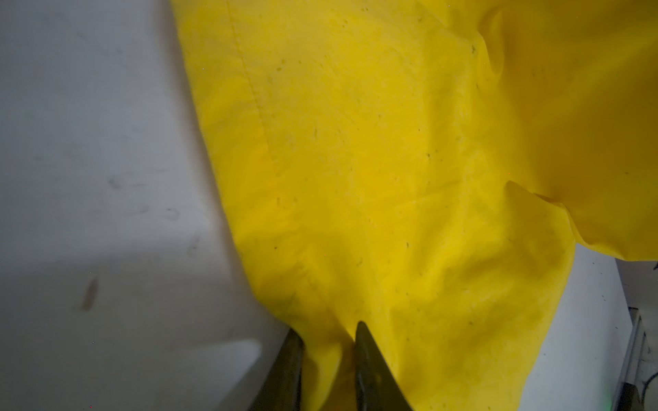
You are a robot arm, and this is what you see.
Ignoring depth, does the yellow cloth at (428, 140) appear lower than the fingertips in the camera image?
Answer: no
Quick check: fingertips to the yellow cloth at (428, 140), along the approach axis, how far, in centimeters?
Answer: 7.8
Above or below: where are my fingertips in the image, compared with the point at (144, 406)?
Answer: above
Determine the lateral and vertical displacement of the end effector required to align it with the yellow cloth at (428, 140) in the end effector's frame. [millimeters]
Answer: right by 63, then up by 55
